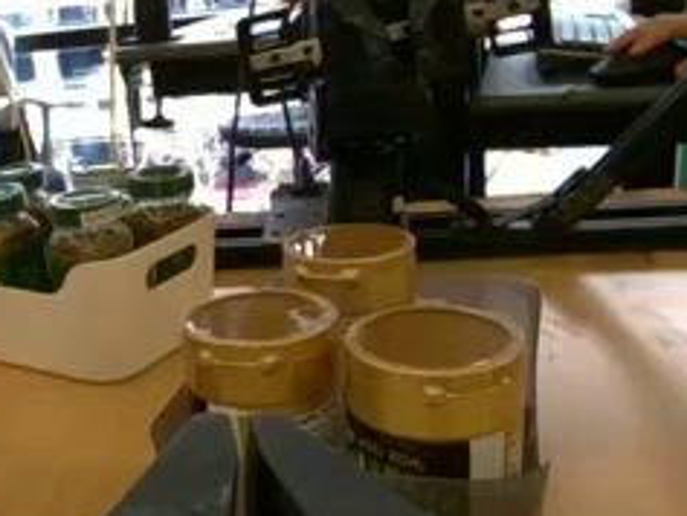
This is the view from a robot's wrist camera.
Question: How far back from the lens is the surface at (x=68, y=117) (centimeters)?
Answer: 312.3

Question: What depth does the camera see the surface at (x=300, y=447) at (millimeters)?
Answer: 94

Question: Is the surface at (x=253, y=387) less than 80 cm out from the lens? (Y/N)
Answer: Y

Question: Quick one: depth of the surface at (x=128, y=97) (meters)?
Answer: 1.183

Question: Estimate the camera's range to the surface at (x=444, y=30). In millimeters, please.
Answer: 560

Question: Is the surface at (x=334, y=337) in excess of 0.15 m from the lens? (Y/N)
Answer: Y

